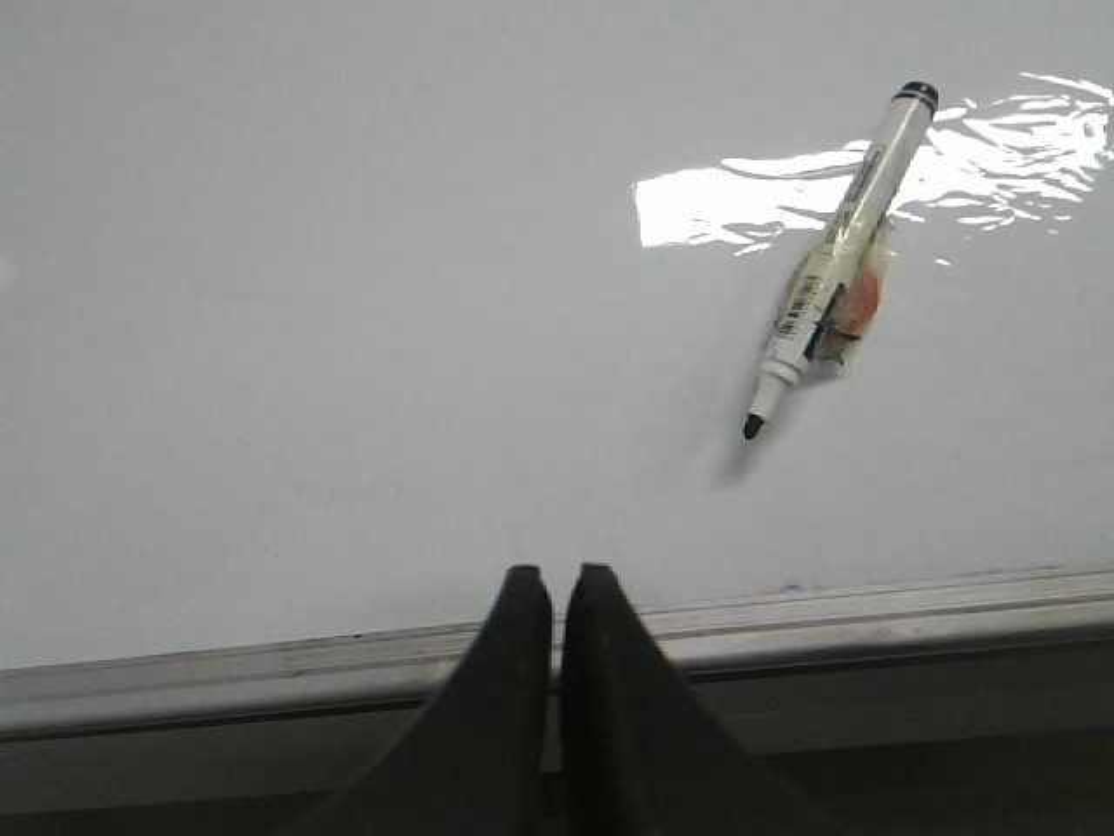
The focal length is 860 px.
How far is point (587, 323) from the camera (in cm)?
30.6
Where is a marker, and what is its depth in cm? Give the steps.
Position in the image: (832, 279)
Edges: (770, 419), (935, 88)
Apparent size = sqrt((935 - 770)**2 + (419 - 88)**2) = 370 px
Real size ~ 12.8 cm
Depth = focal length * real size / apparent size = 860 * 12.8 / 370 = 29.8 cm
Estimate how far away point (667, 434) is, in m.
0.292
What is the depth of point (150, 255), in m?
0.328
